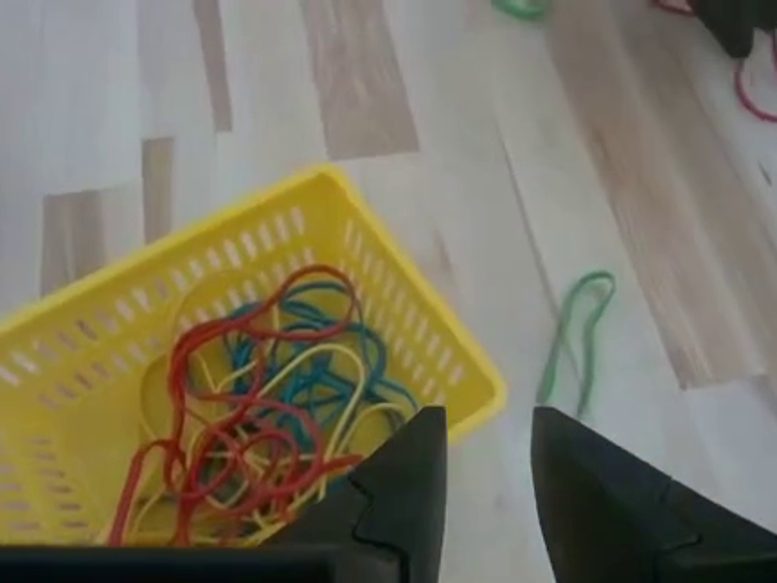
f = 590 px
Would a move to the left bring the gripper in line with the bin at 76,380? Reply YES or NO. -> YES
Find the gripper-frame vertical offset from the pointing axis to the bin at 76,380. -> Down by 38 mm
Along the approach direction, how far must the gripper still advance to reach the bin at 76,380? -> Around 99 mm
